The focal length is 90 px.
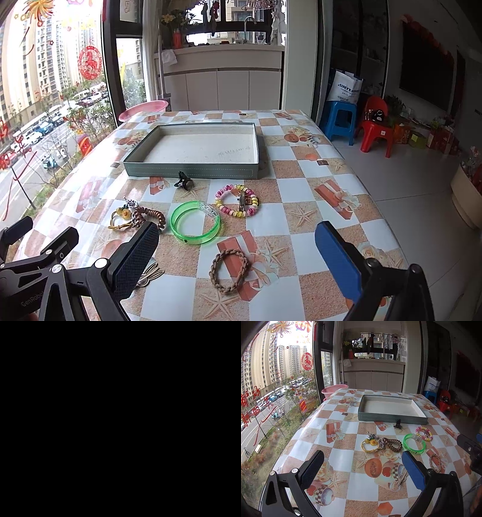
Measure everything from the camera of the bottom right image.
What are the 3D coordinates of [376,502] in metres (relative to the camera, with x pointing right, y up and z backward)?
(0.026, -0.154, -0.133)

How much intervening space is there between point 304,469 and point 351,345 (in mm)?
1977

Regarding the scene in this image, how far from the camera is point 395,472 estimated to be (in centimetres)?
18.7

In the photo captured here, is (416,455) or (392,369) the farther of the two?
(392,369)

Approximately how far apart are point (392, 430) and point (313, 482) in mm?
284

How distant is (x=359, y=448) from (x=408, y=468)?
177mm

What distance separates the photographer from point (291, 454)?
20.1 cm

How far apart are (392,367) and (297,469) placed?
68.52 inches

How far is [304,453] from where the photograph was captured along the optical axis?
21.4 cm

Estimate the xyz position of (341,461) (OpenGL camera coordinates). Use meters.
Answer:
(-0.053, -0.093, -0.216)

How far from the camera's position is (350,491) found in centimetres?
15.5

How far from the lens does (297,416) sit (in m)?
0.863

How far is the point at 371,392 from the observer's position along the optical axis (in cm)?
66.4

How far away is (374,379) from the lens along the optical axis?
1.525 meters

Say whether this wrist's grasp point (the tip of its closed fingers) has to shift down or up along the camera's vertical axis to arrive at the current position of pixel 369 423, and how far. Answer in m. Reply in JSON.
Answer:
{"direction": "up", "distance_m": 0.038}

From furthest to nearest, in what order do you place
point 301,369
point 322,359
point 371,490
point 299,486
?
point 322,359
point 301,369
point 371,490
point 299,486

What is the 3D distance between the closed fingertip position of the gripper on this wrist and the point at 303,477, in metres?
0.089

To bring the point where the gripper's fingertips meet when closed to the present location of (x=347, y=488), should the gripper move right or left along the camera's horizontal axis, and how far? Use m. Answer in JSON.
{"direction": "left", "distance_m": 0.030}

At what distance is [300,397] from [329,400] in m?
0.666

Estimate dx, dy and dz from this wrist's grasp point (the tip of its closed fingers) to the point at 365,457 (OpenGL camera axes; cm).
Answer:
(0.8, -5.0, -9.8)

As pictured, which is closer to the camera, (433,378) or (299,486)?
(299,486)

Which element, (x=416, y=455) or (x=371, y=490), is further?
(x=416, y=455)

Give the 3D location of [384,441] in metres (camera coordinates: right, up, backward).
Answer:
(0.062, -0.047, -0.248)

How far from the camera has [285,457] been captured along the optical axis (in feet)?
0.622

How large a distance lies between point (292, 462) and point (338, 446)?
0.474 feet

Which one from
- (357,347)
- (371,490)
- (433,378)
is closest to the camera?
(371,490)

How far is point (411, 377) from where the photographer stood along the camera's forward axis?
1285 mm
